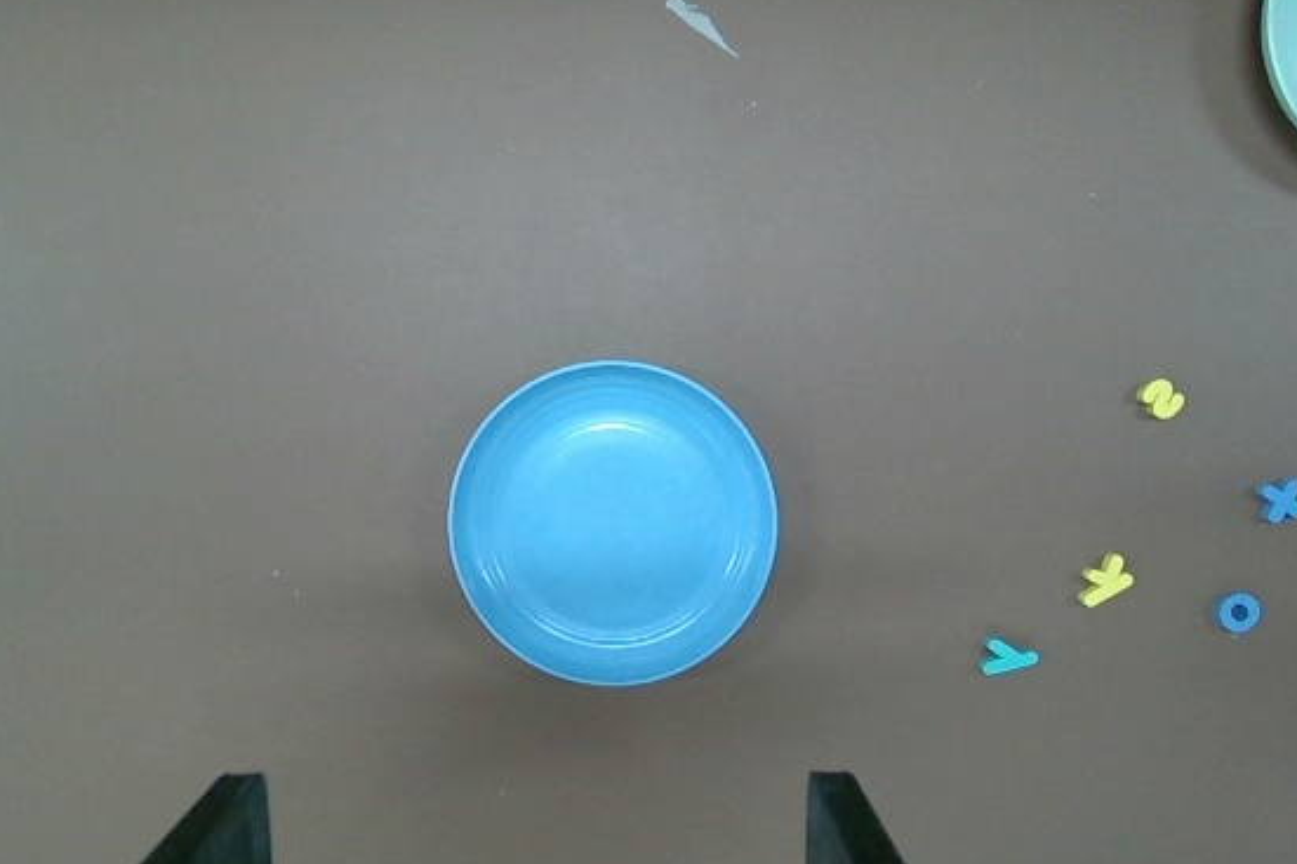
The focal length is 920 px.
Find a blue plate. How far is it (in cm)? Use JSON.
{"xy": [615, 514], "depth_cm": 56.5}
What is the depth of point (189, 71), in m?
0.556
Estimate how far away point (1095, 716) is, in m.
0.575
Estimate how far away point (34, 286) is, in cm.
56.8
